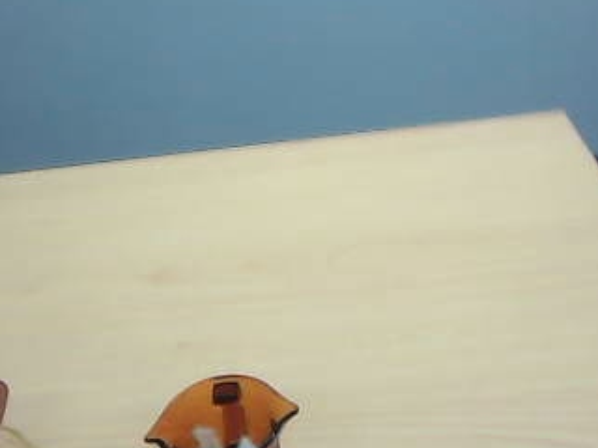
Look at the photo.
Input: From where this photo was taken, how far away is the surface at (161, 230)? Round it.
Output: Approximately 0.68 m
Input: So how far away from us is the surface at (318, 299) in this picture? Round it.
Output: Approximately 0.58 m
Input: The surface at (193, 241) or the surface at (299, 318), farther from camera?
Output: The surface at (193, 241)
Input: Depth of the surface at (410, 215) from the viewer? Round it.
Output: Approximately 0.65 m
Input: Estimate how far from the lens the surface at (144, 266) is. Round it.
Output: Approximately 0.64 m
